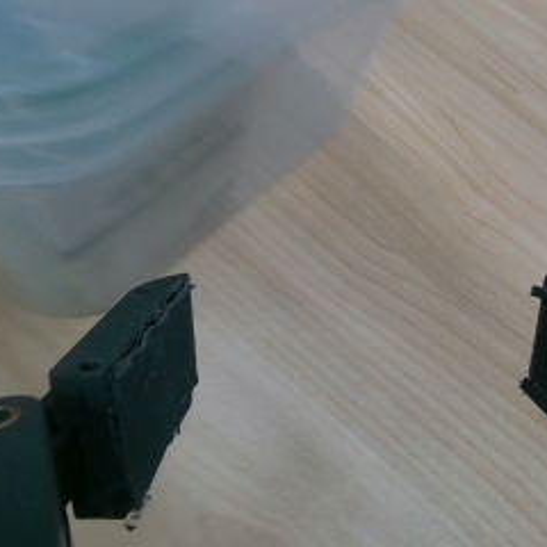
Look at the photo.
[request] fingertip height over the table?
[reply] 81 mm
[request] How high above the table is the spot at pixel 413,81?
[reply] 0 mm
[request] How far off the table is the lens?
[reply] 178 mm
